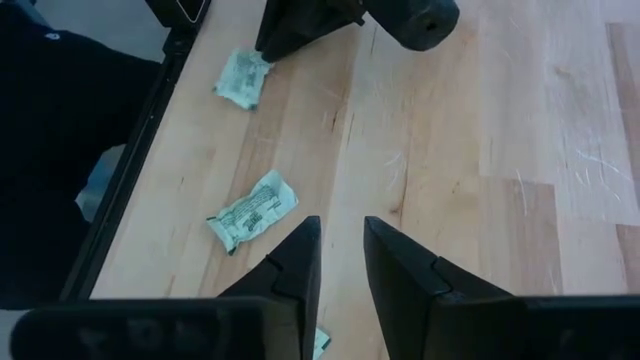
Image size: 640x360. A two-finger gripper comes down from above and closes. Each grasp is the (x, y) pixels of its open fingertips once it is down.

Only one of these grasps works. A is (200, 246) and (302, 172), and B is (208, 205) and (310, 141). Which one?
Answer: A

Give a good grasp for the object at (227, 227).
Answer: [[207, 244], [301, 182]]

